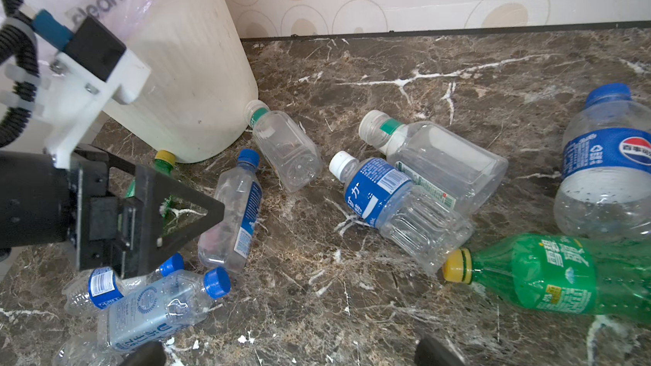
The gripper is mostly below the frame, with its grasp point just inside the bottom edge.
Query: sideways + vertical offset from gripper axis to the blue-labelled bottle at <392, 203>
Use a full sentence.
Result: In gripper coordinates, pointing the fingers straight at the blue-labelled bottle at <392, 203> calls for a shift of 106 mm right and 30 mm down.
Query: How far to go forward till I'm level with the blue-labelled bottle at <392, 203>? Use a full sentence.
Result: Moving straight along its axis, the tool tip reaches the level of the blue-labelled bottle at <392, 203> after 172 mm.
